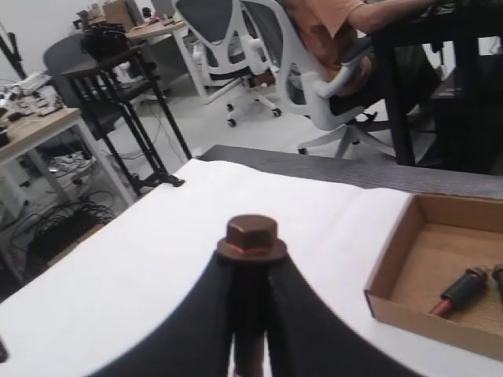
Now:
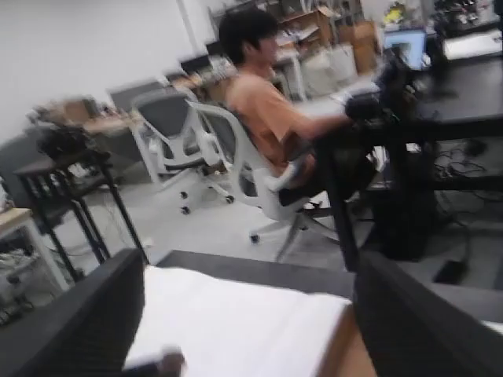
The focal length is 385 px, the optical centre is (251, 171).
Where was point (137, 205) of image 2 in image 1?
[184, 116]
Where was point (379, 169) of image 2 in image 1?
[444, 78]
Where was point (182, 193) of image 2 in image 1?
[228, 106]
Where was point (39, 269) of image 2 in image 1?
[98, 172]
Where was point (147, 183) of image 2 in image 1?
[194, 96]
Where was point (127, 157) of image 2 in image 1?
[173, 68]
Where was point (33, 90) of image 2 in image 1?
out of view
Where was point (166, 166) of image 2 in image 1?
[210, 74]
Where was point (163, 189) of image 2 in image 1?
[210, 102]
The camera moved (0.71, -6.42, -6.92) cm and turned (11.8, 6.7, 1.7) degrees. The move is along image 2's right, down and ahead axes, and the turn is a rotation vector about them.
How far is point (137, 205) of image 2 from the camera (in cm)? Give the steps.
In image 1: (184, 116)
Lens distortion: small
Without the rotation = (184, 116) rotated by (-11.8, -6.7, -1.7) degrees = (137, 198)
Disparity in y = 198 − 205 = -7 px, too small to triangulate
Depth ≈ 361.6 cm
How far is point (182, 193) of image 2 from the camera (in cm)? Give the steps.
In image 1: (228, 106)
Lens distortion: small
Without the rotation = (228, 106) rotated by (-11.8, -6.7, -1.7) degrees = (182, 187)
Disparity in y = 187 − 193 = -6 px, too small to triangulate
Depth ≈ 347.0 cm
